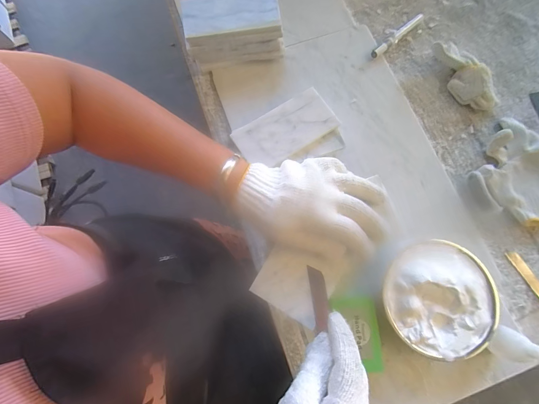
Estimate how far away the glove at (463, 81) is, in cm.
47.8
